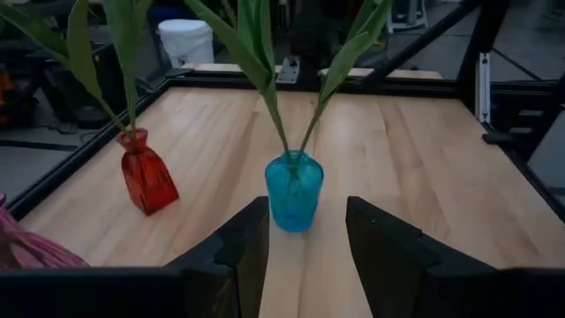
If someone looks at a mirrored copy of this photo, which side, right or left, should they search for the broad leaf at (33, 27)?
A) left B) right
B)
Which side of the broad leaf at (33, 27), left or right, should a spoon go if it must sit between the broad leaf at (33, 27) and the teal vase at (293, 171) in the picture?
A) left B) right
B)
